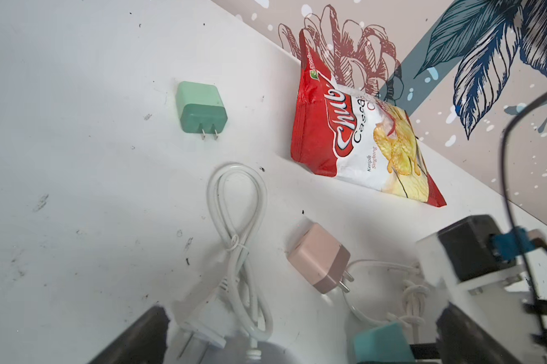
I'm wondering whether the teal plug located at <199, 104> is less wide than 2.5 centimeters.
no
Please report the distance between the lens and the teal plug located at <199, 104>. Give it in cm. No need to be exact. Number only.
28
